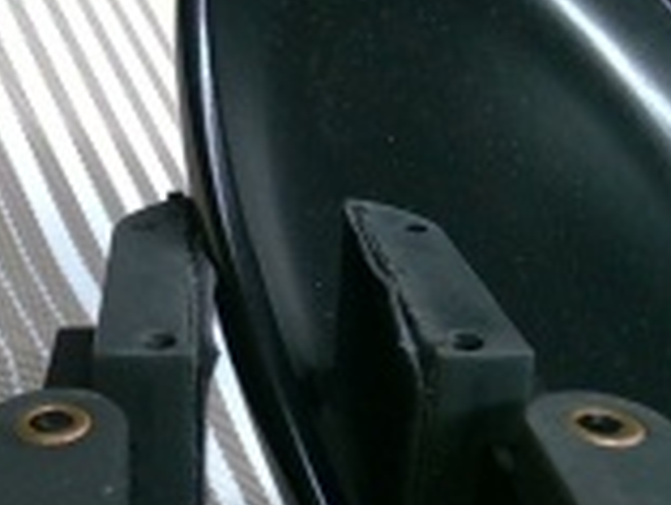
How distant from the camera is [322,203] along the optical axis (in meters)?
0.161

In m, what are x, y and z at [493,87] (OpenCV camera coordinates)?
(0.035, -0.037, 0.218)

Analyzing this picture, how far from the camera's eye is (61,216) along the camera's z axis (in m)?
0.308

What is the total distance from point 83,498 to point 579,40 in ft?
0.686

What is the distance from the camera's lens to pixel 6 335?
258 millimetres

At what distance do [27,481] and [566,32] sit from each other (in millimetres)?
208

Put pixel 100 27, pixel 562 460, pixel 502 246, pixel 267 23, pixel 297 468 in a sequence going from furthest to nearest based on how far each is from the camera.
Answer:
pixel 100 27
pixel 502 246
pixel 267 23
pixel 297 468
pixel 562 460

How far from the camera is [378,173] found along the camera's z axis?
179 mm

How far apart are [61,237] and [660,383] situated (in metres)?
0.186

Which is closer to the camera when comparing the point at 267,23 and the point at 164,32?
the point at 267,23

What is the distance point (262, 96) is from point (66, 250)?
16.4 cm

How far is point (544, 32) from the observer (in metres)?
0.237

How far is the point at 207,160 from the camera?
10.0cm

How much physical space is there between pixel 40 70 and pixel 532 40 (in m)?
0.201

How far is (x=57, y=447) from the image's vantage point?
0.219ft

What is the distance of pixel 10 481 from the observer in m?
0.062

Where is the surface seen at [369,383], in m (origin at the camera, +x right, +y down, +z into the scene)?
(0.003, 0.013, 0.091)

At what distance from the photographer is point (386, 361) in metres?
0.087

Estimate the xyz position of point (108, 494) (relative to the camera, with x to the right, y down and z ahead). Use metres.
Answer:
(-0.016, 0.017, 0.062)

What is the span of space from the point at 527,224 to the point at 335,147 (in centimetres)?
5.6

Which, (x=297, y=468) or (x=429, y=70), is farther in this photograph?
(x=429, y=70)

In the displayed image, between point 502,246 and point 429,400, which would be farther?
point 502,246

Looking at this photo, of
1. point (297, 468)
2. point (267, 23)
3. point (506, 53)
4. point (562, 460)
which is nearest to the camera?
point (562, 460)
